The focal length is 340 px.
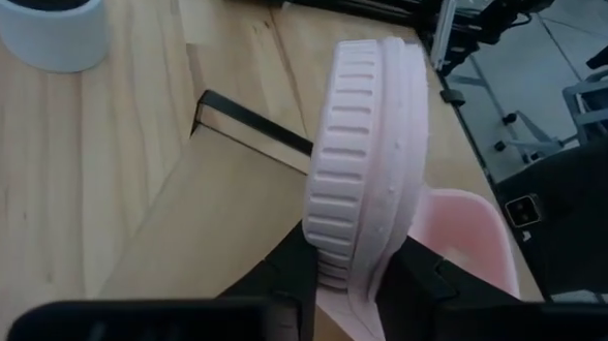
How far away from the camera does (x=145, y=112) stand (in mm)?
376

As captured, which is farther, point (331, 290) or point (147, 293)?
point (147, 293)

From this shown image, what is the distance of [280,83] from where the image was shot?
1.579 feet

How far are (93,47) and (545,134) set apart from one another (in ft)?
9.627

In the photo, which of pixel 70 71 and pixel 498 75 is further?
pixel 498 75

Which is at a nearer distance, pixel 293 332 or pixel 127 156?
pixel 293 332

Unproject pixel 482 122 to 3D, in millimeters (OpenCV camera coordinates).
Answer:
(1308, -352, 2419)

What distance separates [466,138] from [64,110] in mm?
608

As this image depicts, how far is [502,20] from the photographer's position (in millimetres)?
786

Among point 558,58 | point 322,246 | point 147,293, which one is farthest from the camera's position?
point 558,58

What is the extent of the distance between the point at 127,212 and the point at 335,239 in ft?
0.980

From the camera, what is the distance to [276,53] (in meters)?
0.506

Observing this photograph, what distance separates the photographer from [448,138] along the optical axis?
0.590 m

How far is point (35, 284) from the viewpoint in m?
0.268

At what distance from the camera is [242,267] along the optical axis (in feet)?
1.118

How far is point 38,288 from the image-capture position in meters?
0.267

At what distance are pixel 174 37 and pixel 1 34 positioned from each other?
170 millimetres

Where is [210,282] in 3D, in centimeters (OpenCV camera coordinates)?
(-9.0, 10.8, 32.2)

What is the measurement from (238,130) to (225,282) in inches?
7.12

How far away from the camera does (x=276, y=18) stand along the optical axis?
54.3cm

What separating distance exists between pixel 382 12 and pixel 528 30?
3.979 m

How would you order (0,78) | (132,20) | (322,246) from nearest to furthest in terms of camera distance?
(322,246) < (0,78) < (132,20)

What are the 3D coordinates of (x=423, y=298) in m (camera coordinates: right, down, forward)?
(0.023, 0.024, 0.062)
